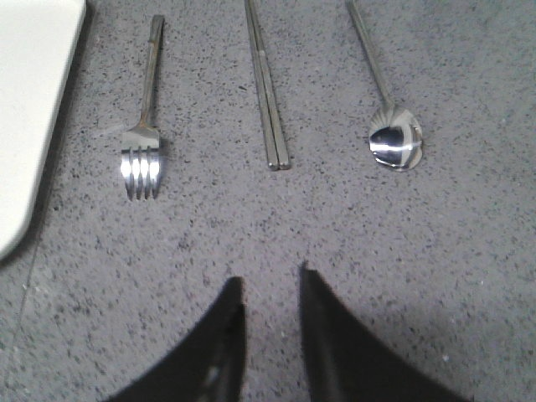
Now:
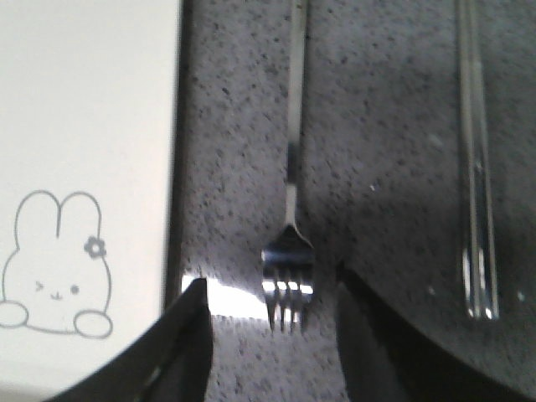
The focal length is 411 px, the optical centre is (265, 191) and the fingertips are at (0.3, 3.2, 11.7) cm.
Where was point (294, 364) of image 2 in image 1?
[147, 221]
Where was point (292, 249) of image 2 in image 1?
[143, 135]
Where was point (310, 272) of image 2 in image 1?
[157, 153]
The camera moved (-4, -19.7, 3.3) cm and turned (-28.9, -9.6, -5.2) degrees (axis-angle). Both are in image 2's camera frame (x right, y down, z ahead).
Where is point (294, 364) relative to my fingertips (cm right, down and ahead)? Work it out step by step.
In image 1: (147, 221)
Lens distortion: small
Without the rotation = (147, 221) rotated by (28.9, 9.6, 5.2) degrees = (220, -5)
Disparity in y = -5 − 364 = -369 px
Pixels from centre = -5 − 191 = -196 px
Depth = (focal length × move down − pixels from centre × move ahead) ÷ disparity = (411 × (-19.7) − (-196) × 3.3) ÷ (-369) = (-8096.7 − (-646.8)) ÷ (-369) = -7449.9 ÷ (-369) = 20.2 cm
Right of the camera = (x − centre x) × depth ÷ focal length = (294 − 265) × 20.2 ÷ 411 = 1.4 cm
Down from the camera = (y − centre y) × depth ÷ focal length = (364 − 191) × 20.2 ÷ 411 = 8.5 cm
Offset = (right, down, depth) − fingertips = (1.4, 8.5, 20.2) − (0.3, 3.2, 11.7) = (1.1, 5.3, 8.5) cm
Between the fingers? no
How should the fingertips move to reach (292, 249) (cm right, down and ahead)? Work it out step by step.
In image 1: (143, 135)
Lens distortion: small
Without the rotation = (143, 135) rotated by (28.9, 9.6, 5.2) degrees = (214, -118)
Disparity in y = -118 − 249 = -367 px
Pixels from centre = -118 − 191 = -309 px
Depth = (focal length × move down − pixels from centre × move ahead) ÷ disparity = (411 × (-19.7) − (-309) × 3.3) ÷ (-367) = (-8096.7 − (-1019.7)) ÷ (-367) = -7077 ÷ (-367) = 19.3 cm
Right of the camera = (x − centre x) × depth ÷ focal length = (292 − 265) × 19.3 ÷ 411 = 1.3 cm
Down from the camera = (y − centre y) × depth ÷ focal length = (249 − 191) × 19.3 ÷ 411 = 2.7 cm
Offset = (right, down, depth) − fingertips = (1.3, 2.7, 19.3) − (0.3, 3.2, 11.7) = (1.0, -0.5, 7.6) cm
Between the fingers? no
